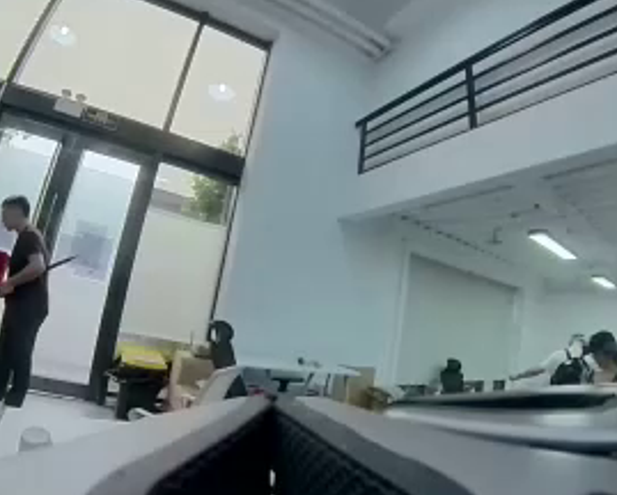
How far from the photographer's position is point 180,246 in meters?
3.30

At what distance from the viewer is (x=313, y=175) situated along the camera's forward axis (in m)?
3.84

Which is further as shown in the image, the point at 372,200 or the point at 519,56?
the point at 372,200

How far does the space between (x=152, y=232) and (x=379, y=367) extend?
2999 mm

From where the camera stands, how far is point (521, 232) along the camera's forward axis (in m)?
4.11

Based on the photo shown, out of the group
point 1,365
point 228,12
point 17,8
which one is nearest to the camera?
point 1,365

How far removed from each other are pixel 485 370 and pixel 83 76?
6.77 meters

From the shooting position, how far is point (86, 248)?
9.214ft

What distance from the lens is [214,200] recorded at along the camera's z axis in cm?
353.6

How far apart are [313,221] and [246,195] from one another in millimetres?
800

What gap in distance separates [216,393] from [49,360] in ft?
6.47

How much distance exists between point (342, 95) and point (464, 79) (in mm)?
1609

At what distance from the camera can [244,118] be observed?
3.81 metres

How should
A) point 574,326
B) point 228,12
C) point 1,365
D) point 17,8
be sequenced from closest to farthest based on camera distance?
point 1,365, point 17,8, point 228,12, point 574,326

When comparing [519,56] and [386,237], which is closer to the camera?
[519,56]

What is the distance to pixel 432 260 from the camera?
4749 mm

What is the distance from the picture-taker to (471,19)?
3.08m

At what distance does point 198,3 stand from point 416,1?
2710 mm

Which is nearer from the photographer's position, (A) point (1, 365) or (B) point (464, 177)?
(A) point (1, 365)

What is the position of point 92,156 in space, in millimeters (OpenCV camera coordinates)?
(-2084, -874, 2899)

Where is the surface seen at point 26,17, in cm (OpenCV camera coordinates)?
(-294.4, -245.0, 249.3)

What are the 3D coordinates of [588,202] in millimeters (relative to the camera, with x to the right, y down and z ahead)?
(2795, -405, 2984)

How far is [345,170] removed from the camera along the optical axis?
407.9cm
